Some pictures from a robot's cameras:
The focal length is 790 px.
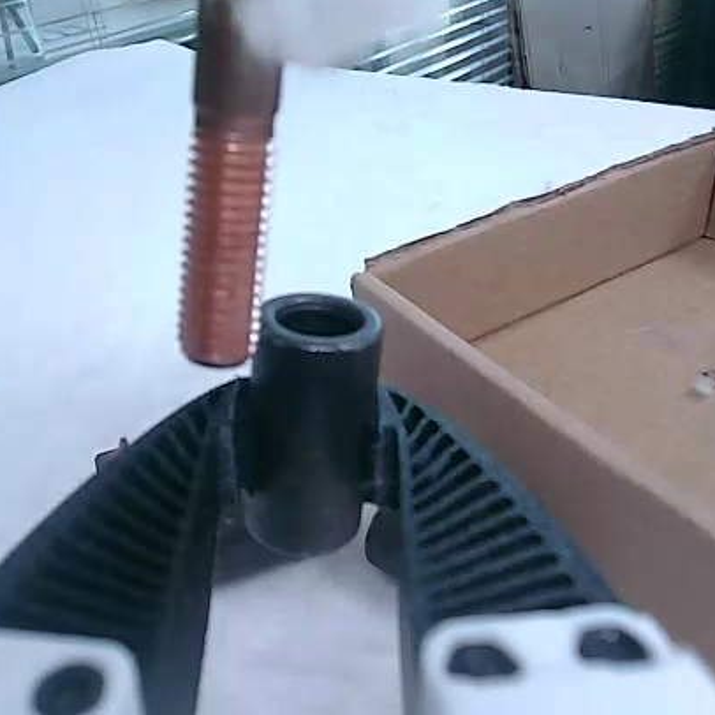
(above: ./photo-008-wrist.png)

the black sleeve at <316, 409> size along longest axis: 4.1 cm
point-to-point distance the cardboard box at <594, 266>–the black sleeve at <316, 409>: 18.1 cm
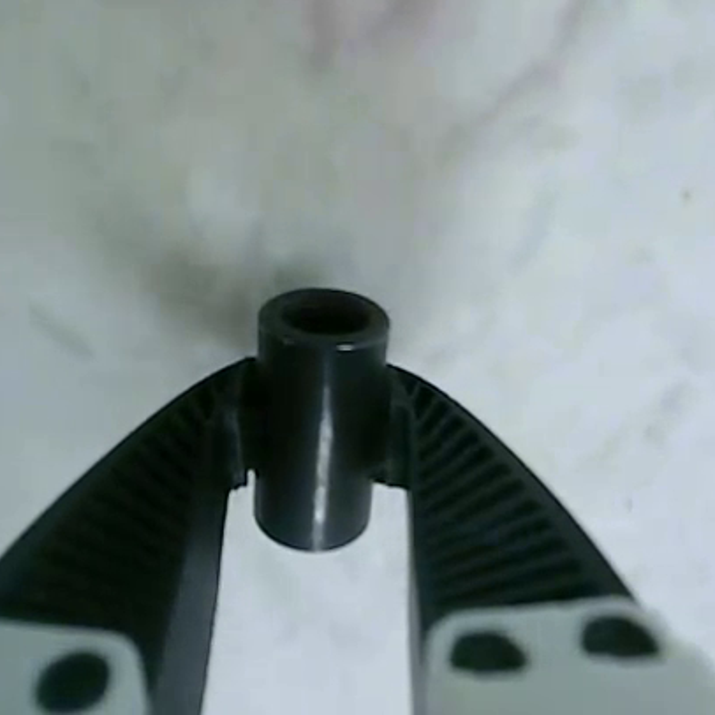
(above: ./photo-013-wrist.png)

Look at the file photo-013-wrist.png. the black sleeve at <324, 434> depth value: 11.6 cm
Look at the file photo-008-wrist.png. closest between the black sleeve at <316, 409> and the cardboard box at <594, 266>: the black sleeve
